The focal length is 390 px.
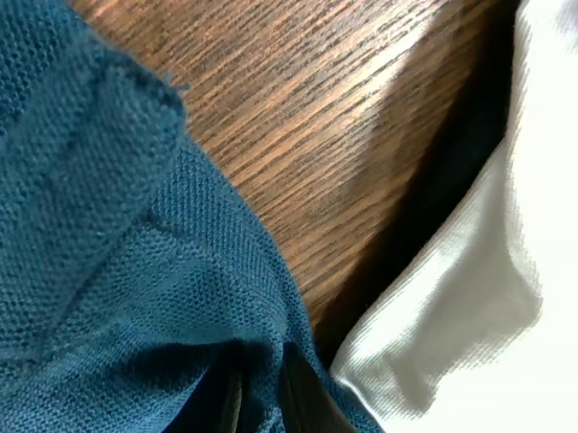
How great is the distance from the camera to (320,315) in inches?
3.95

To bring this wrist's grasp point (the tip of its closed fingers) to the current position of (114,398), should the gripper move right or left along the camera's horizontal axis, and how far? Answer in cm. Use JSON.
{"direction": "left", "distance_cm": 3.2}

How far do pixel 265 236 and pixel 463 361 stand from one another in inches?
1.82

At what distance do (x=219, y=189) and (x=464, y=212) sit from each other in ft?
0.155

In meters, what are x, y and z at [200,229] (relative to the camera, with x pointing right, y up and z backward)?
(-0.017, -0.002, -0.074)

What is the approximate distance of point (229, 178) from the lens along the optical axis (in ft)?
0.246

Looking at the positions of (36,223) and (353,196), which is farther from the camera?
(353,196)

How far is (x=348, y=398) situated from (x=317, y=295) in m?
0.027

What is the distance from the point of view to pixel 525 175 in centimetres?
6.8

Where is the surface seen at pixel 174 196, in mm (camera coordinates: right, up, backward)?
(-21, 4, -70)

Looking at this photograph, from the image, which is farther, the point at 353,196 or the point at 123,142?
the point at 353,196

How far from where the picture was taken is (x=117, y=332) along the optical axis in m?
0.078

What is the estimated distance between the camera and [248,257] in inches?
3.16

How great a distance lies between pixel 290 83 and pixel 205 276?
0.040 metres

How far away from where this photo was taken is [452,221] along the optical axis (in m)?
0.079

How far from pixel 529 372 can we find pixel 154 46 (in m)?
0.093

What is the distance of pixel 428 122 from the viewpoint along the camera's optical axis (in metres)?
0.081

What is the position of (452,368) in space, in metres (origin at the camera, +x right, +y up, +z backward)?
(0.032, -0.030, -0.080)

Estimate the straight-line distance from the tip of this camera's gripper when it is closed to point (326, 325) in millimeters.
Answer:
19

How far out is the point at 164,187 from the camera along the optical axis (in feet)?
0.226

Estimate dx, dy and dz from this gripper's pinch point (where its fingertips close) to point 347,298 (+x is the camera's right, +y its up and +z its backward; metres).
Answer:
(0.021, 0.014, -0.005)

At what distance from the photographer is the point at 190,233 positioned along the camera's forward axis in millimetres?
73

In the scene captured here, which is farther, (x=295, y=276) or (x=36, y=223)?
(x=295, y=276)
